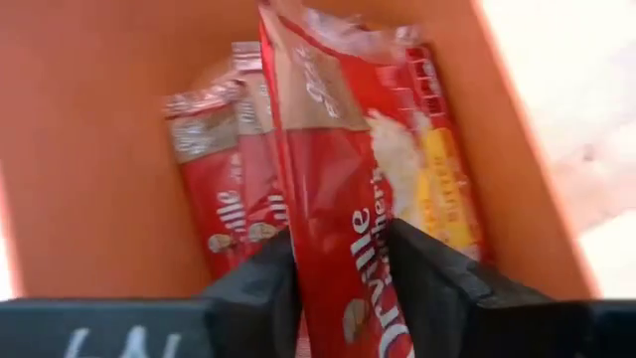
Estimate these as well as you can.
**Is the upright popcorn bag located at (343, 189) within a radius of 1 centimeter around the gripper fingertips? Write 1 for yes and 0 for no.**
0

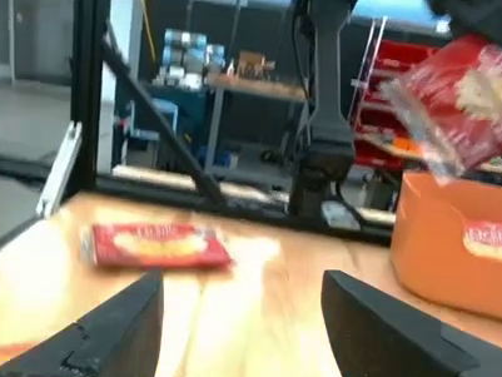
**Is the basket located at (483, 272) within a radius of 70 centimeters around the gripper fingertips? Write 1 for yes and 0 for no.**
1

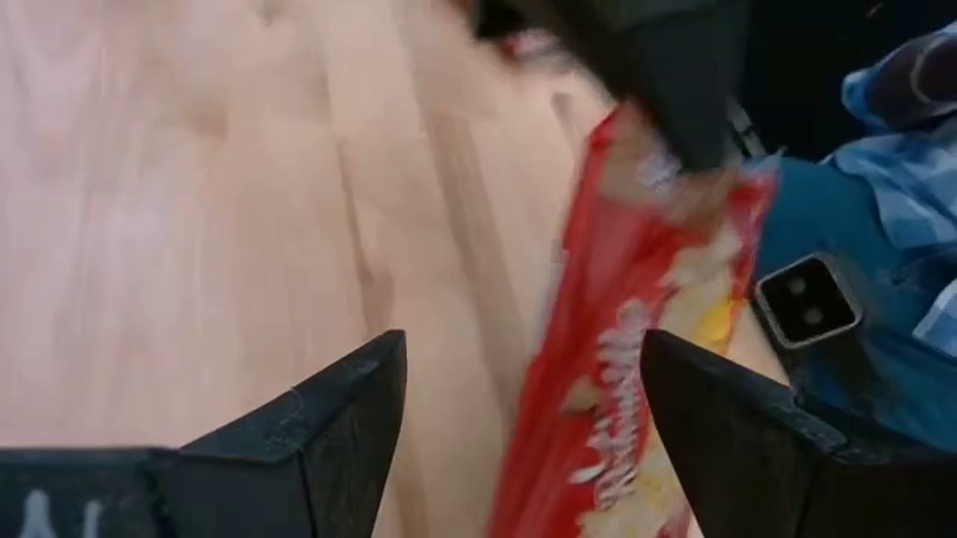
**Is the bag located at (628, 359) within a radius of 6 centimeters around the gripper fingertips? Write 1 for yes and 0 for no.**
1

